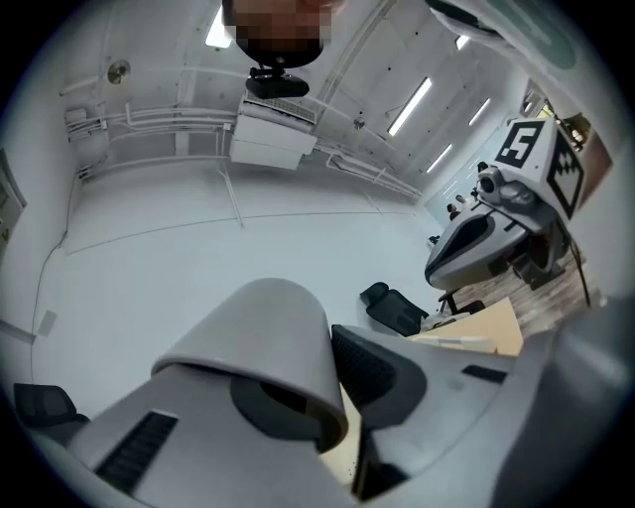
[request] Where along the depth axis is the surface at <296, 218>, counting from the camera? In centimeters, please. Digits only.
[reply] 154.1
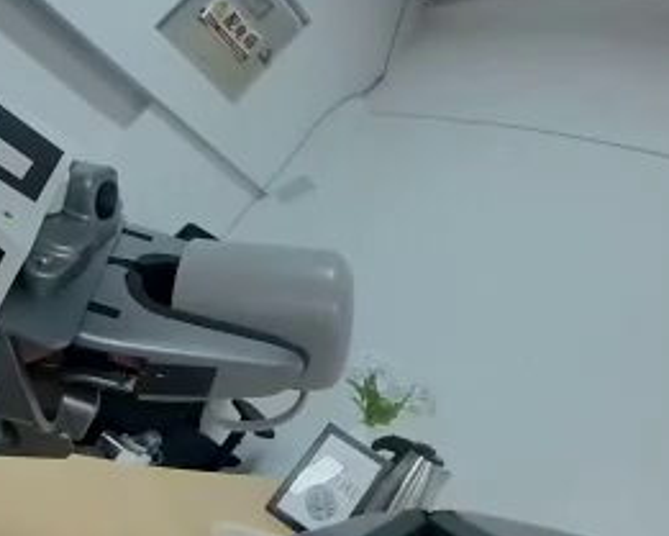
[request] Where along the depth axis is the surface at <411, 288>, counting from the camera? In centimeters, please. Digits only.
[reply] 131.1
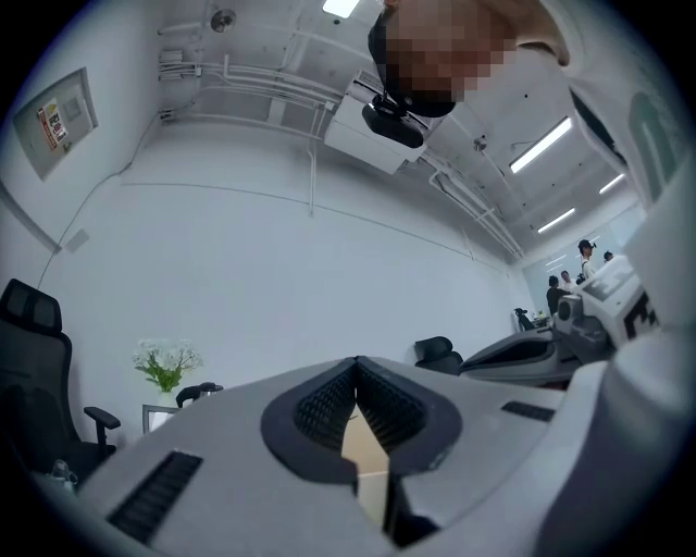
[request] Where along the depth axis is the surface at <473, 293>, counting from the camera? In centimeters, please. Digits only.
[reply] 184.2
